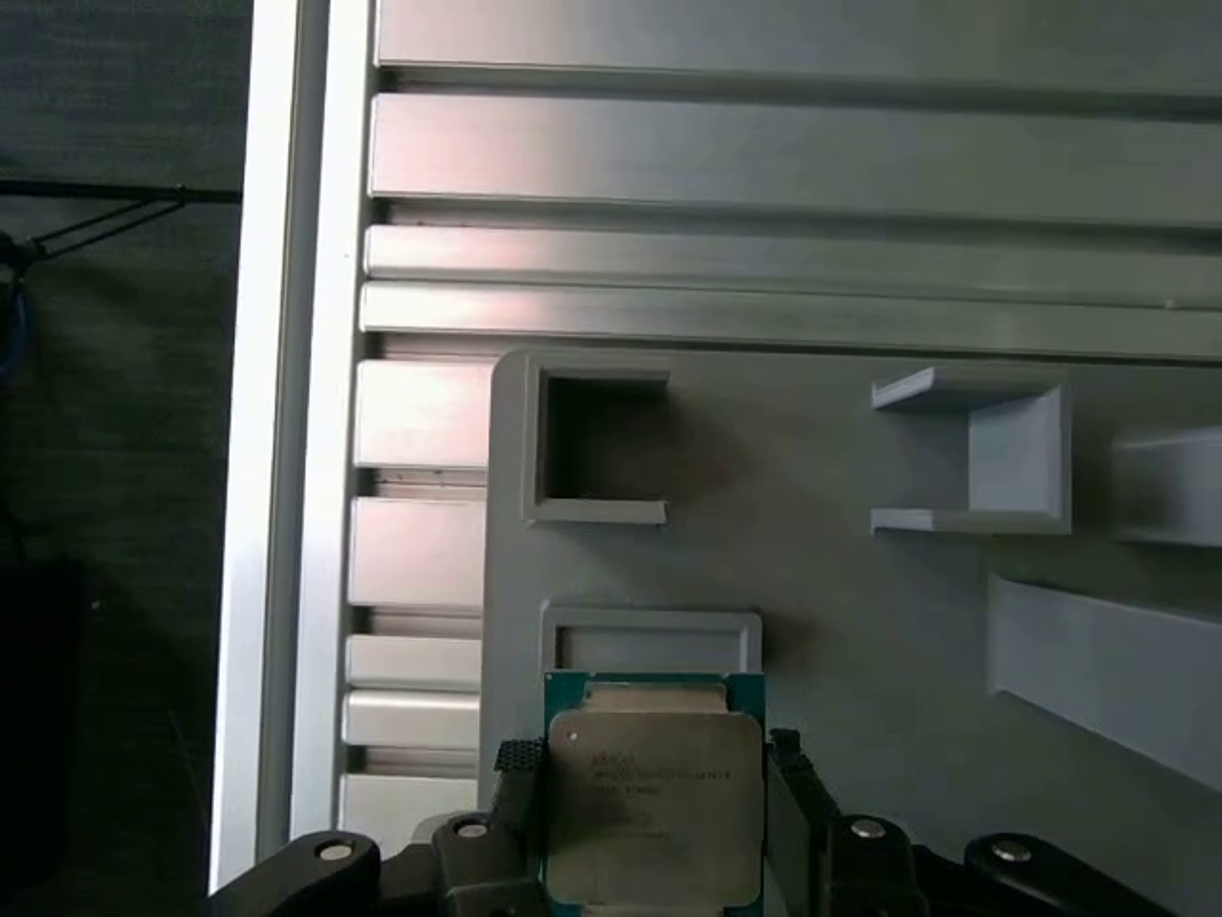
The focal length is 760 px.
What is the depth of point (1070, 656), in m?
0.178
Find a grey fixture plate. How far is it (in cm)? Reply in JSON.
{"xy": [770, 453], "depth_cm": 21.3}
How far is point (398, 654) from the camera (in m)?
0.218
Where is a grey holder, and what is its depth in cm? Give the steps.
Location: (1016, 411)
Endpoints: (970, 367), (970, 533)
Size in the image = 533 - 367 = 166 px
Actual size: about 3.9 cm
Depth = focal length * actual size / size in the image = 760 * 3.9 / 166 = 17.9 cm
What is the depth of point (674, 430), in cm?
21.3
